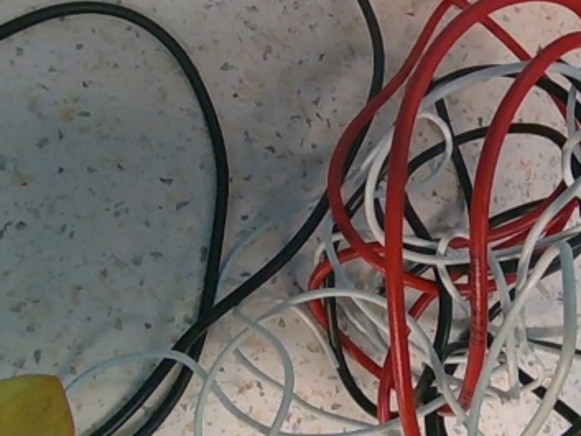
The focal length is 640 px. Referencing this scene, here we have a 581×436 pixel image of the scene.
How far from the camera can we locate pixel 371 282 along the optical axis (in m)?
0.19

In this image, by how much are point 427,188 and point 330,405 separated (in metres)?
0.07

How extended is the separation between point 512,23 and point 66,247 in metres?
0.17

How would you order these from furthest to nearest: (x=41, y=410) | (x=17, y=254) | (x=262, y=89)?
(x=262, y=89)
(x=17, y=254)
(x=41, y=410)

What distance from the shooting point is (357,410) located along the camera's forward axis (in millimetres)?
186

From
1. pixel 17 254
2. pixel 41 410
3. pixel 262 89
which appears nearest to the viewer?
pixel 41 410

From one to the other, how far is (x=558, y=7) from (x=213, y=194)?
153 mm

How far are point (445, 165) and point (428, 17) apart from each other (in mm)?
58

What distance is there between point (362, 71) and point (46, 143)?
3.68 inches

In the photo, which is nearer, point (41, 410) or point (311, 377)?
point (41, 410)

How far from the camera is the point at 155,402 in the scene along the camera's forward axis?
169 millimetres

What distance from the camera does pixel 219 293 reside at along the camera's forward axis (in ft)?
0.58

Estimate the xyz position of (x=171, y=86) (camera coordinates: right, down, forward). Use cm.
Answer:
(-3.2, -3.6, 18.0)

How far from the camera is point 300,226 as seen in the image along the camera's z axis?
0.615ft

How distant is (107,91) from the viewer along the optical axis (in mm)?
174

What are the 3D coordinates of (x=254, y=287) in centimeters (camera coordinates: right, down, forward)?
(-0.9, 1.8, 17.0)

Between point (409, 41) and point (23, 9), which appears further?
point (409, 41)

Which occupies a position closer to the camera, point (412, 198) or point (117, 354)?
point (117, 354)

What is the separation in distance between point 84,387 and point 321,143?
0.297ft

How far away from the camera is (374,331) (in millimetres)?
187

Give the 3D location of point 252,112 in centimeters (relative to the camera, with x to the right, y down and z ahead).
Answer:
(-1.0, -3.1, 18.7)

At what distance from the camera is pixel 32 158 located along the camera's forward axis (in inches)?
6.57

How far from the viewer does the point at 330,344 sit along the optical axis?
183 millimetres
